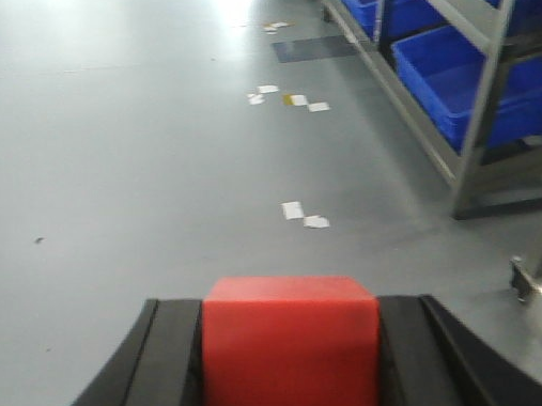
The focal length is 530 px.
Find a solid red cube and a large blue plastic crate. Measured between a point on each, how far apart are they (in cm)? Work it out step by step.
Solid red cube: at (290, 341), depth ≈ 9.8 cm
Large blue plastic crate: at (439, 65), depth ≈ 170.7 cm
Gap across the image ≈ 64.7 cm
Depth gap = 170.7 - 9.8 = 160.9 cm
Straight-line distance = √(gap across the image² + depth gap²) = √(64.7² + 160.9²) = 173.4 cm
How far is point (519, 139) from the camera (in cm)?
150.2
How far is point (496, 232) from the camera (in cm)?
143.4
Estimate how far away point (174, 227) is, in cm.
145.0
